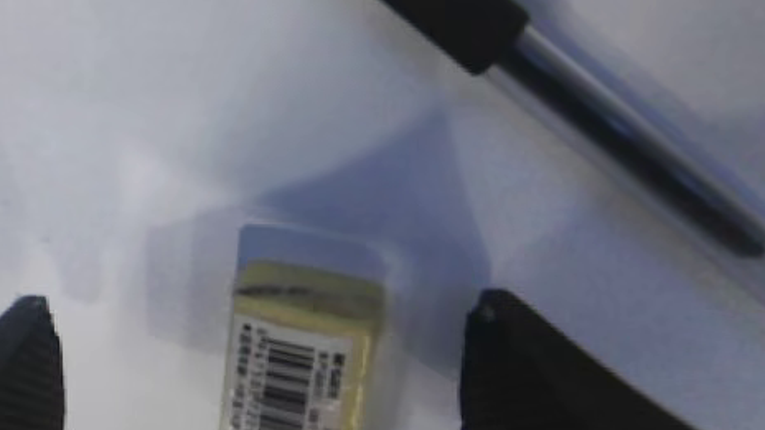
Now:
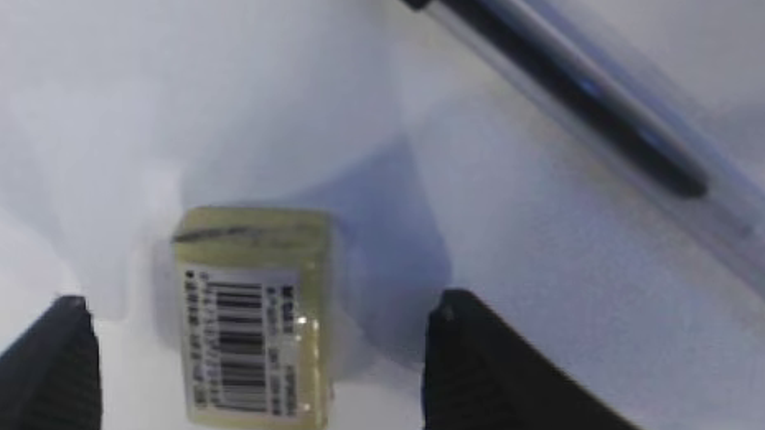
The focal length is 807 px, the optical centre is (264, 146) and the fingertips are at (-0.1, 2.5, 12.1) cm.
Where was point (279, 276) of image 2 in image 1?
[333, 344]
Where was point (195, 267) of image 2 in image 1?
[253, 322]
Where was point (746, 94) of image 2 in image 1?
out of view
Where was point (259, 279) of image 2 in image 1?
[314, 343]
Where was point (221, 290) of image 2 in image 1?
[275, 347]
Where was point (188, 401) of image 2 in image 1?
out of view
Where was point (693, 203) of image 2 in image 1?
[750, 262]
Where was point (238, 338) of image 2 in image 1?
[282, 394]
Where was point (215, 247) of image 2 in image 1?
[275, 306]
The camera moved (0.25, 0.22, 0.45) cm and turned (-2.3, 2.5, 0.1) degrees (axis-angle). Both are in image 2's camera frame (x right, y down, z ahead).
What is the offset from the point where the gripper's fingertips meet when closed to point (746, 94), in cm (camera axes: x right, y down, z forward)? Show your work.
Same point in image 1: out of view, so can't triangulate
Depth ~ 10.5 cm
Right of the camera = (x - centre x) * depth / focal length = (746 - 264) * 10.5 / 807 = 6.3 cm
Down from the camera = (y - centre y) * depth / focal length = (94 - 146) * 10.5 / 807 = -0.7 cm
From the fingertips = (right, down, depth) - fingertips = (6.3, -0.7, 10.5) - (-0.1, 2.5, 12.1) = (6.4, -3.2, -1.6) cm
Between the fingers? no
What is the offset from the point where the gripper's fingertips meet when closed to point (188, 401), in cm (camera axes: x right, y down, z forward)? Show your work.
Same point in image 1: out of view, so can't triangulate
Depth ~ 12.7 cm
Right of the camera = (x - centre x) * depth / focal length = (188 - 264) * 12.7 / 807 = -1.2 cm
Down from the camera = (y - centre y) * depth / focal length = (401 - 146) * 12.7 / 807 = 4.0 cm
From the fingertips = (right, down, depth) - fingertips = (-1.2, 4.0, 12.7) - (-0.1, 2.5, 12.1) = (-1.1, 1.5, 0.6) cm
Between the fingers? maybe
